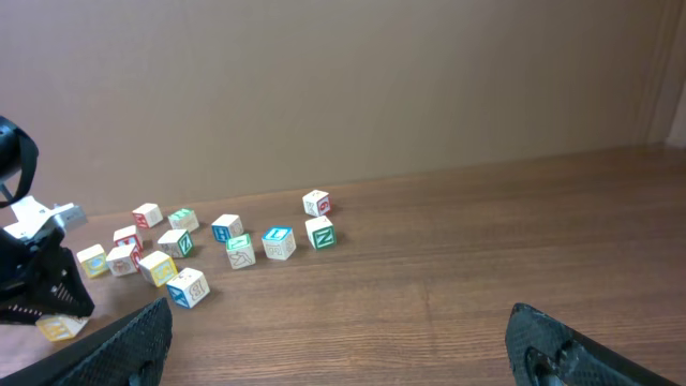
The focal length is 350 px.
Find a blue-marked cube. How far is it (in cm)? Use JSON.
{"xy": [227, 226], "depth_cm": 49.2}
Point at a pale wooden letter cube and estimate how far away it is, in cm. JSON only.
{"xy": [91, 256], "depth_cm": 46.9}
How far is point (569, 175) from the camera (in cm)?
53.8
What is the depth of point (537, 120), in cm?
58.9
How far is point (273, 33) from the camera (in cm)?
53.3
